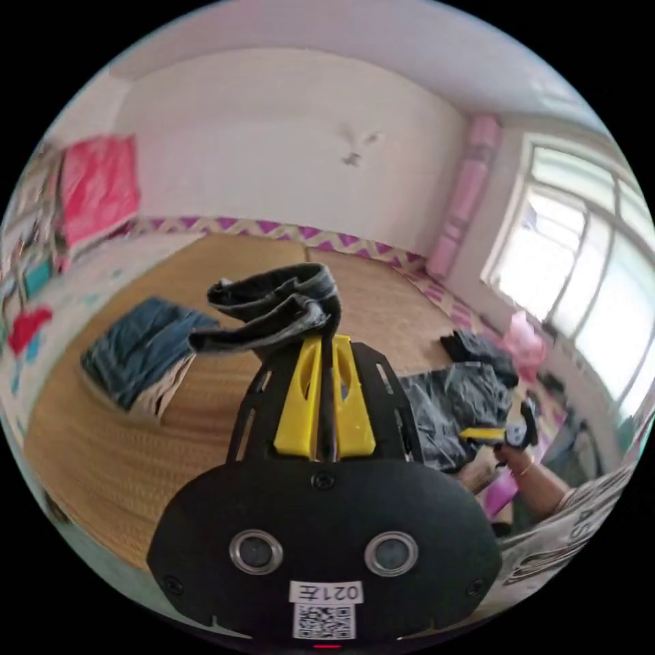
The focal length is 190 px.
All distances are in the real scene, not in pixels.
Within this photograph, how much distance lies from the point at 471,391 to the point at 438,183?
3.11 metres

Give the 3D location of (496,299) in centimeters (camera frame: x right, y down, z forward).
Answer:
(215.7, -43.2, 189.6)

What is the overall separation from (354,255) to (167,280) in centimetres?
234.2

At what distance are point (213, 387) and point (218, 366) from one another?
0.09 meters

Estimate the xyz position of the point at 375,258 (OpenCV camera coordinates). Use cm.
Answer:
(73.4, -118.2, 286.8)

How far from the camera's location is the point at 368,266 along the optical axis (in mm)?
2317

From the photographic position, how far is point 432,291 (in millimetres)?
2264

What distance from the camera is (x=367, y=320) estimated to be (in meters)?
1.20

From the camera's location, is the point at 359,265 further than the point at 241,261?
Yes

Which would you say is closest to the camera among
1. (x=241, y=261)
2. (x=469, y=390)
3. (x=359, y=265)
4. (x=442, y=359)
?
(x=469, y=390)

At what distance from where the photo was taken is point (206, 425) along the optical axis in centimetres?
45.6

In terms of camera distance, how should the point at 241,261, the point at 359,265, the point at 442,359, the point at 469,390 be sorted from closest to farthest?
1. the point at 469,390
2. the point at 442,359
3. the point at 241,261
4. the point at 359,265

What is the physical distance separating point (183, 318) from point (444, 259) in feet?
10.62

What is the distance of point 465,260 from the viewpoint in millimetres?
2313

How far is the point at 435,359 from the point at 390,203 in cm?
245.6

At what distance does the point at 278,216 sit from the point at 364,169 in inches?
53.45

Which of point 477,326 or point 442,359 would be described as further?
point 477,326

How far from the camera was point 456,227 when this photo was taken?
7.390 feet

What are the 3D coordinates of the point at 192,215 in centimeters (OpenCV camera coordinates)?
(-191.1, -163.9, 196.6)

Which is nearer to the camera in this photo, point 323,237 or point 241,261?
point 241,261

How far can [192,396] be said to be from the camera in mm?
512

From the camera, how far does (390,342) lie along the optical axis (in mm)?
1062

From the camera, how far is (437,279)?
2.83 meters
